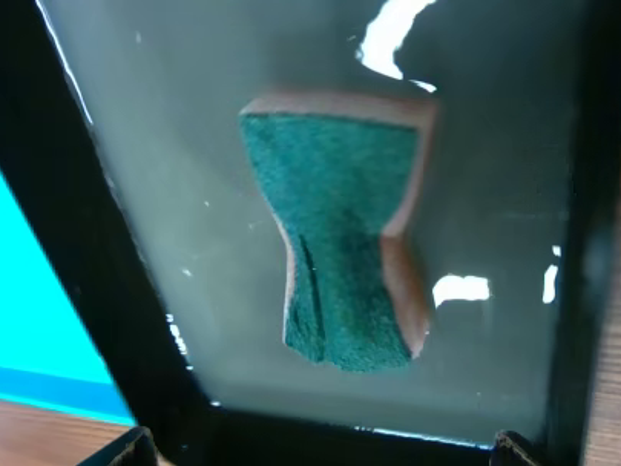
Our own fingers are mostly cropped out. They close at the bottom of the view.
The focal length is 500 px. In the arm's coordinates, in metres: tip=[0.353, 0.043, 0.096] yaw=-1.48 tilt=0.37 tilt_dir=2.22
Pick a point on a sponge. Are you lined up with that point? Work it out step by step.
Sponge: pixel (348, 246)
Spot straight below the gripper: (404, 234)
Gap right in the picture: about -0.015 m
Gap up in the picture: about -0.001 m
Picture right, in the arm's axes = (cos(yaw), sin(yaw)) = (cos(-1.48), sin(-1.48)) = (0.091, -0.996)
Picture up, in the arm's axes = (-sin(yaw), cos(yaw)) = (0.996, 0.091)
Move = gap right * picture right + gap up * picture up = -0.015 * (0.091, -0.996) + (-0.001) * (0.996, 0.091) = (-0.002, 0.015) m
New position = tip + move = (0.353, 0.043) + (-0.002, 0.015) = (0.351, 0.058) m
Length of the move = sqrt((-0.002)^2 + 0.015^2) = 0.015 m
Lined up (within 0.02 m)? 0.015 < 0.02, so yes
